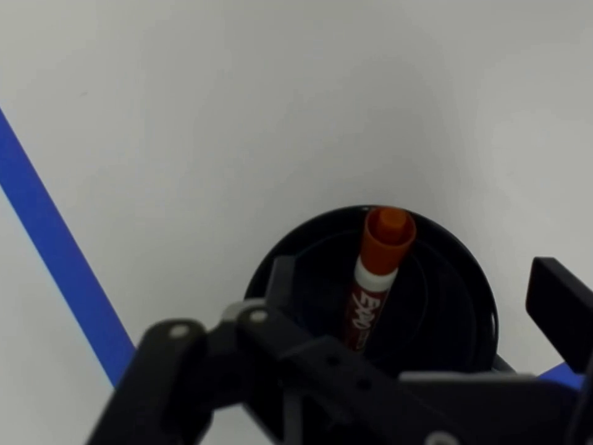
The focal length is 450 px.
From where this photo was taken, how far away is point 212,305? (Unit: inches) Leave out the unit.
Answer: 10.8
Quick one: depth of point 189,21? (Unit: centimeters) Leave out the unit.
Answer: 26.9
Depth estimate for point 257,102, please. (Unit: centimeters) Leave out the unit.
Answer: 26.6
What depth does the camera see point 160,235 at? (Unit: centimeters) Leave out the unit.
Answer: 27.5
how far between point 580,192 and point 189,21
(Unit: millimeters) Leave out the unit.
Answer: 246
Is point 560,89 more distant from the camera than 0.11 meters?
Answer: yes
